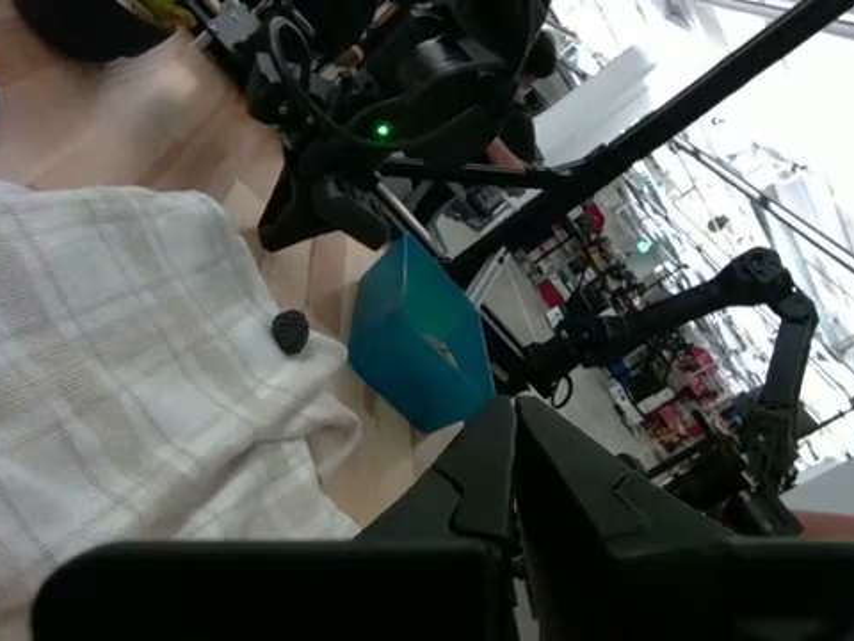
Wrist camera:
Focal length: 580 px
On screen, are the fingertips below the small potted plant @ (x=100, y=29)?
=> Yes.
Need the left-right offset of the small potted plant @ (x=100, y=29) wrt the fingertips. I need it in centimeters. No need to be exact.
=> 26 centimeters to the left, more or less.
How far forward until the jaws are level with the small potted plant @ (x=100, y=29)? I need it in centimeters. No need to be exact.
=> 34 centimeters.
